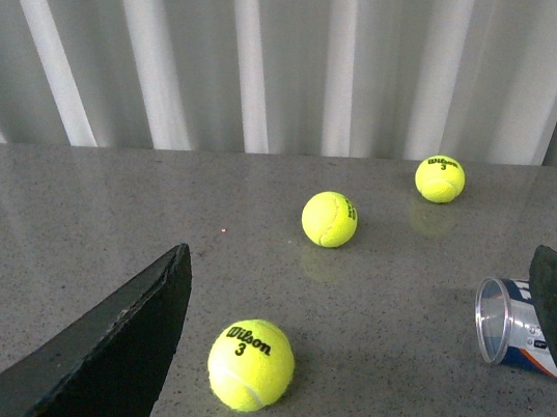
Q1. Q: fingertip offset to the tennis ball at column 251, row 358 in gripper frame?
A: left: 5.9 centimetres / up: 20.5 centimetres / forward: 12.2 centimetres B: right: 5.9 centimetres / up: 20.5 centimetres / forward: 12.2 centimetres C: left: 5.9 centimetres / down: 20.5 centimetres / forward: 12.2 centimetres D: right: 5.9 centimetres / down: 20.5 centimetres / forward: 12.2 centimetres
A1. C

